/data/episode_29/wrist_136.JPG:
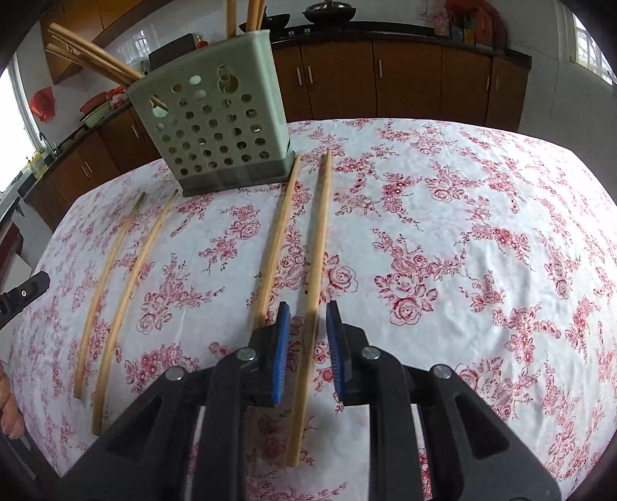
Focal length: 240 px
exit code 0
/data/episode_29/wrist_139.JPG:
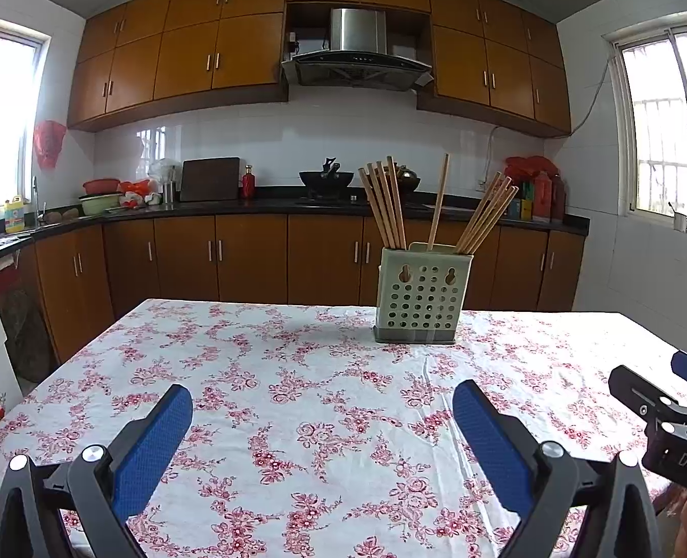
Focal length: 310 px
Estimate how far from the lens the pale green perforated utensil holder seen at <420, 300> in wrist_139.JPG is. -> 17.6 inches
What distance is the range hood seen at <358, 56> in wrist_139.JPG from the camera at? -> 55.7 inches
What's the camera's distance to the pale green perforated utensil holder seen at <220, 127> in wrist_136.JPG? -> 6.9 inches
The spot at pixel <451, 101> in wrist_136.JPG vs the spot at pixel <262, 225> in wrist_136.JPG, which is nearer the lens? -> the spot at pixel <262, 225> in wrist_136.JPG
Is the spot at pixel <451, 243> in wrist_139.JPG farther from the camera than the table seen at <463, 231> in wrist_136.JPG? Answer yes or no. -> yes
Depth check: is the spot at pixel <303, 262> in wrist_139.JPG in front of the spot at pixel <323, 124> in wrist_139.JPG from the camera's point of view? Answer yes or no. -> yes
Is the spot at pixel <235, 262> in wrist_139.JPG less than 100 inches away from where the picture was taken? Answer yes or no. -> yes
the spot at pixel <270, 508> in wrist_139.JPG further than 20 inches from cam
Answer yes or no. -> no
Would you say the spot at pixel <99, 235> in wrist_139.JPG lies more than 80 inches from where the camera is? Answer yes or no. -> no
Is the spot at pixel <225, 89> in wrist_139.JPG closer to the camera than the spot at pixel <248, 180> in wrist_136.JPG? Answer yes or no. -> no
